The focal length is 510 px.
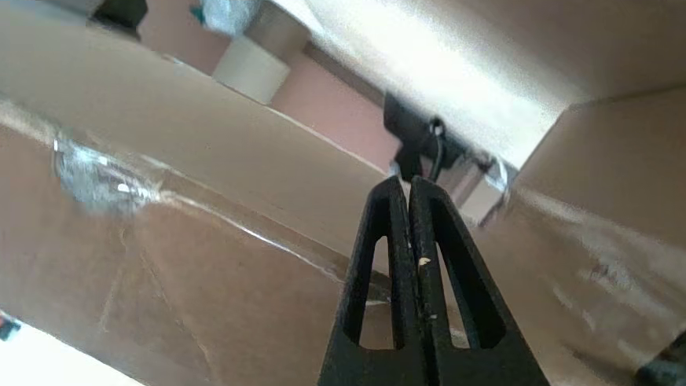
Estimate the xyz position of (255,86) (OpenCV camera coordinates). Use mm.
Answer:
(-217, -268, 1292)

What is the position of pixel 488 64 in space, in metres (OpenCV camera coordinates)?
(0.136, -0.120, 0.471)

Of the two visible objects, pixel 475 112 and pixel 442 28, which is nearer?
pixel 442 28

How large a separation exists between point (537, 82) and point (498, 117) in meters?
0.248

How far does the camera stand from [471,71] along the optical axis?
530 millimetres

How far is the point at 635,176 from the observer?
234mm

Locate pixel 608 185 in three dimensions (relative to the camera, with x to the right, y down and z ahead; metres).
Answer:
(0.136, -0.004, 0.253)

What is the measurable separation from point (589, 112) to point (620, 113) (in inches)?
1.98

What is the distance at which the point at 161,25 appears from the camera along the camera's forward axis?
164.0 cm

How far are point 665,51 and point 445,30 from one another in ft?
0.789

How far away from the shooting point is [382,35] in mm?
674

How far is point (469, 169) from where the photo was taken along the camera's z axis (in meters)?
1.346

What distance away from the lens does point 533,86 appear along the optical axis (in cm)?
44.1

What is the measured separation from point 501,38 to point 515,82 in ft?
0.300

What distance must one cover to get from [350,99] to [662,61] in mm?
1418

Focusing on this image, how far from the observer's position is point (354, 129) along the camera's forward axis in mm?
1655

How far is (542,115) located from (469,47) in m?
0.113

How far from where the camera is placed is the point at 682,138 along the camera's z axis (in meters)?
0.221

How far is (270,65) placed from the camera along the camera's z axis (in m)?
1.305
